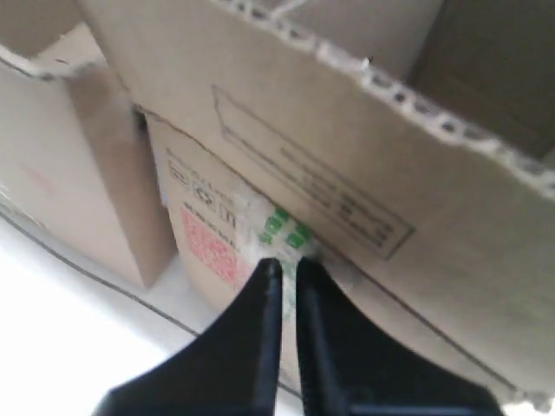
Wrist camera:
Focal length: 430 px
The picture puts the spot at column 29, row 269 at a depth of 28.1 cm.
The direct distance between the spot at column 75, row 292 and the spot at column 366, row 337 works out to 25.2 cm.
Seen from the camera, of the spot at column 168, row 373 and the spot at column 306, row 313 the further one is the spot at column 306, row 313.
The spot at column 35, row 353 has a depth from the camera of 25.5 cm.
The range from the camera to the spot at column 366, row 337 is 7.5 cm.
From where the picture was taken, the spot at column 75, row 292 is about 27.7 cm away.
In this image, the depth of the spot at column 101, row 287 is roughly 28.1 cm.
